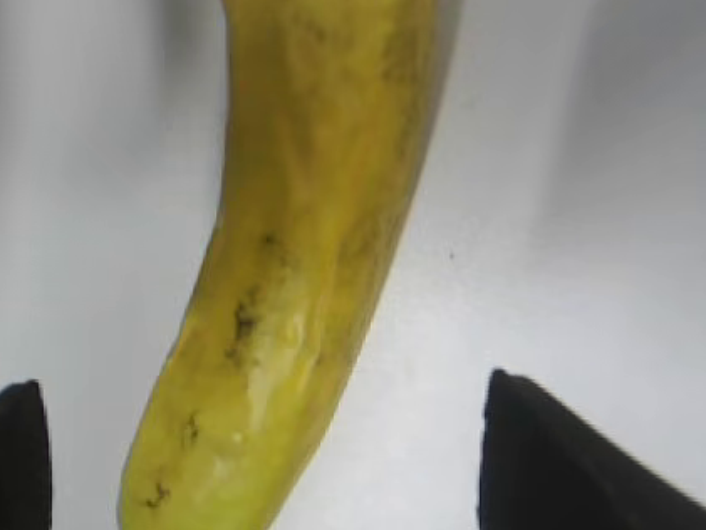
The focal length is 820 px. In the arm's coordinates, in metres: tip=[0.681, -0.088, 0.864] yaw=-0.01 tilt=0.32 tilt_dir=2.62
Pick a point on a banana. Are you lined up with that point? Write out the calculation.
Banana: at (317, 146)
Going straight down, the gripper lands at: (309, 354)
Gap right in the image ≈ 0.001 m
Gap up in the image ≈ 0.038 m
Image right, in the arm's axes = (cos(yaw), sin(yaw)) = (cos(-0.01), sin(-0.01)) = (1.000, -0.010)
Image up, in the arm's axes = (-sin(yaw), cos(yaw)) = (0.010, 1.000)
Move = gap right × image right + gap up × image up = 0.001 × (1.000, -0.010) + 0.038 × (0.010, 1.000) = (0.001, 0.038) m
Target = tip + move = (0.681, -0.088) + (0.001, 0.038) = (0.682, -0.050) m
Distance to move = √(0.001² + 0.038²) = 0.038 m
Lined up (within 0.02 m)? 0.038 ≥ 0.02, so no
